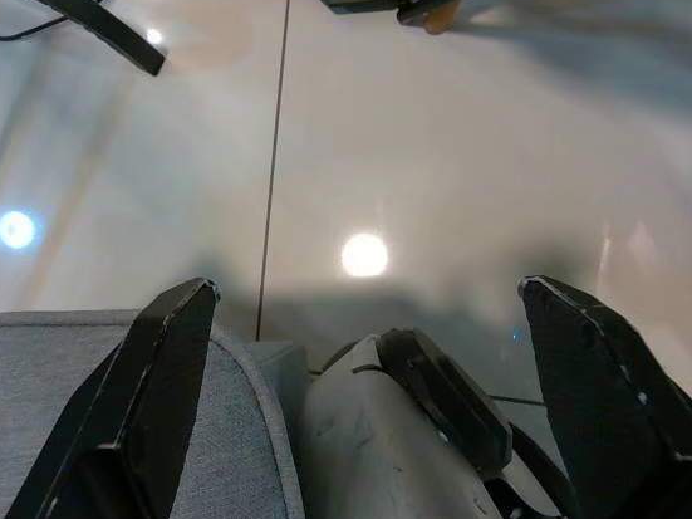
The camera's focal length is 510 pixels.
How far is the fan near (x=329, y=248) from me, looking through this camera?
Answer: not in frame
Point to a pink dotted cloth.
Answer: not found
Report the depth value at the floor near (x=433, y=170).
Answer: around 535 mm
